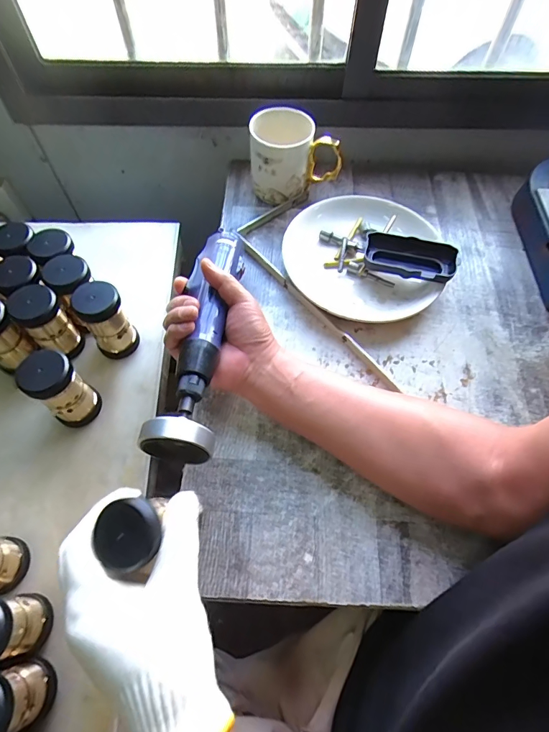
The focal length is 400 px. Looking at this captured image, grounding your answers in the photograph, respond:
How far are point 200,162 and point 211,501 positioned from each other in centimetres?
51.4

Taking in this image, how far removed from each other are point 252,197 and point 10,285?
1.107 ft

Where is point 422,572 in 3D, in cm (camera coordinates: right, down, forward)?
(13.4, 18.7, 36.1)

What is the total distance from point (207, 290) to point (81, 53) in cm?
42.2

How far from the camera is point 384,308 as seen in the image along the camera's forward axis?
490 millimetres

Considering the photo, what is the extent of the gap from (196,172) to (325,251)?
0.273m

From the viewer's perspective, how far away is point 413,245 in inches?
19.33

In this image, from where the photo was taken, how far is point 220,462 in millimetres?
402

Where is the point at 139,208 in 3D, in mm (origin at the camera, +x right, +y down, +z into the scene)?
(-236, -275, 695)

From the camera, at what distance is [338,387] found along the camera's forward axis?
388 mm

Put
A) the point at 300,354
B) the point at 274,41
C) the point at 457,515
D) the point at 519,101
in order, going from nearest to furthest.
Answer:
the point at 457,515
the point at 300,354
the point at 519,101
the point at 274,41

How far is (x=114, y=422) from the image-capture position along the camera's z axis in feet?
1.393

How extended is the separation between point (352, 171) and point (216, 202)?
22.9cm

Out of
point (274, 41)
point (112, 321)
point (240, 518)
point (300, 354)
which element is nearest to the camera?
point (240, 518)

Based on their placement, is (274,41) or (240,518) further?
(274,41)

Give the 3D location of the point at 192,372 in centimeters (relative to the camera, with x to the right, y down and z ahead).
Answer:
(-7.4, 0.6, 35.9)

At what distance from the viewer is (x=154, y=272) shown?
1.699 ft

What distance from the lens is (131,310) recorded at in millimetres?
491

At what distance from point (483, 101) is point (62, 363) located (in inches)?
24.01

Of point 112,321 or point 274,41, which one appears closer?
point 112,321

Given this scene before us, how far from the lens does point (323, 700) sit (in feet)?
1.349

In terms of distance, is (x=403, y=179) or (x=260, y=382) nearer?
(x=260, y=382)

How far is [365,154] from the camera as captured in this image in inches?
24.37
